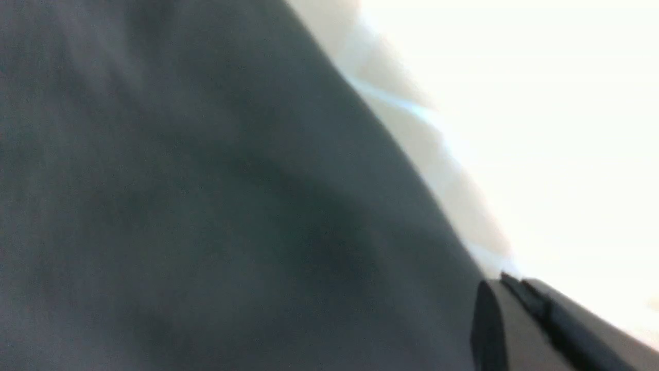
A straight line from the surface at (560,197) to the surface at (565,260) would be 2.3 centimeters long.
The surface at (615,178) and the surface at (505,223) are 3.6 centimeters apart.
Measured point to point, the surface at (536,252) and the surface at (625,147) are 4.2 centimeters apart.
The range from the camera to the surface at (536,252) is 15.5 centimeters.
